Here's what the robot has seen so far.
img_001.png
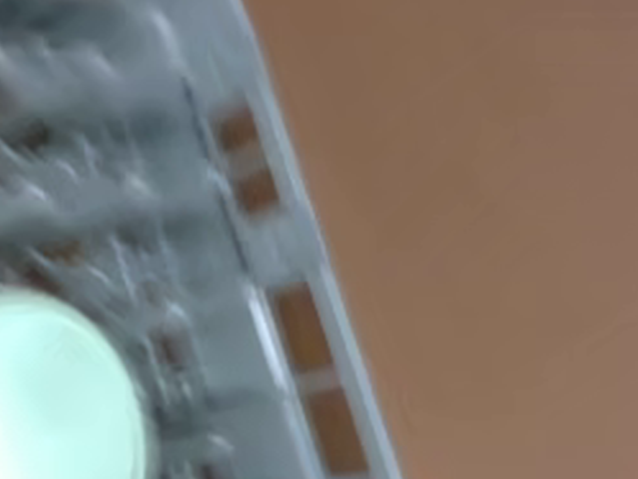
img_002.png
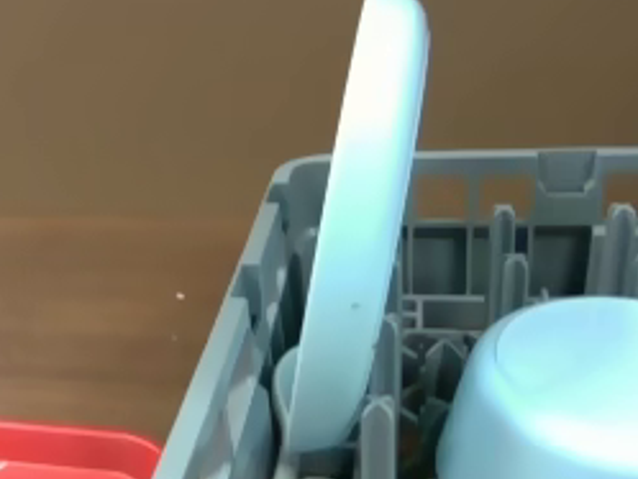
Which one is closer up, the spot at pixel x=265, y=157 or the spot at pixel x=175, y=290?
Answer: The spot at pixel x=175, y=290
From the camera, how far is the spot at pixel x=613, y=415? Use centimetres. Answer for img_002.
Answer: 25.5 cm
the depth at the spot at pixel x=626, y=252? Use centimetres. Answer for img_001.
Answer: 52.8 cm
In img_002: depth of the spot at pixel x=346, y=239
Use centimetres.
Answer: 21.6 cm
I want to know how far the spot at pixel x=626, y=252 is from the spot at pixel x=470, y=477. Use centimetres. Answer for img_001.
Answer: 18.9 cm
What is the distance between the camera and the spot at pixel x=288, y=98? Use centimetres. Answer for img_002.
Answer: 61.0 cm
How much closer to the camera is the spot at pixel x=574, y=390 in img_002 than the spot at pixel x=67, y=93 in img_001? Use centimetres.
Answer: 13.4 cm
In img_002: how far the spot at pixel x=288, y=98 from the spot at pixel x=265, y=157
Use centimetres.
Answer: 4.9 cm
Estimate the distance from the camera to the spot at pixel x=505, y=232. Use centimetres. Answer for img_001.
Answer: 56.0 cm
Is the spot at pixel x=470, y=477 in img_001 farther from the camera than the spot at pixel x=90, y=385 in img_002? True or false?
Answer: True
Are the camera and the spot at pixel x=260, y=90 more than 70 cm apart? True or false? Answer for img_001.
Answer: False
